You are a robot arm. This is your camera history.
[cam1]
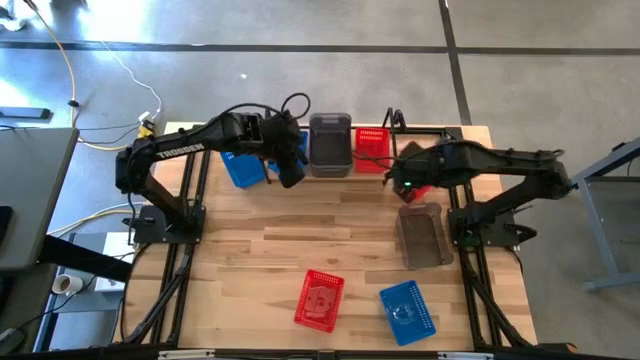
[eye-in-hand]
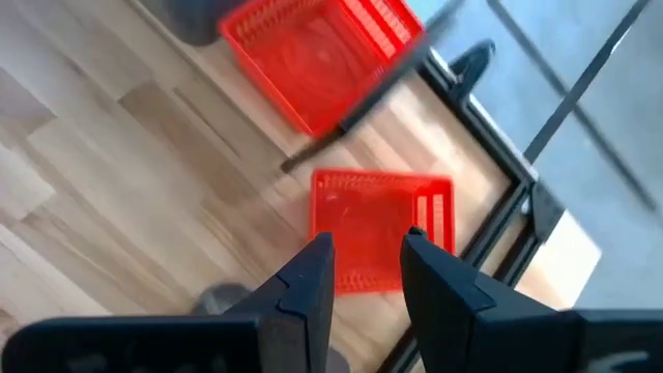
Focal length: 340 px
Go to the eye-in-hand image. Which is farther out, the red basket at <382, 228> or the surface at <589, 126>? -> The surface at <589, 126>
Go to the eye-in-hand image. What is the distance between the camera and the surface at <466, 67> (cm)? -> 42.9 cm
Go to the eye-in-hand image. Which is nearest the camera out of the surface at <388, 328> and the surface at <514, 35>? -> The surface at <388, 328>
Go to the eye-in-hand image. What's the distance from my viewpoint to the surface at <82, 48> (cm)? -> 30.4 cm
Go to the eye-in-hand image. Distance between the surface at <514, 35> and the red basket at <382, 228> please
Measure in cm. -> 179.1 cm
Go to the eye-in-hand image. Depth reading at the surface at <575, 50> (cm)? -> 186.9 cm
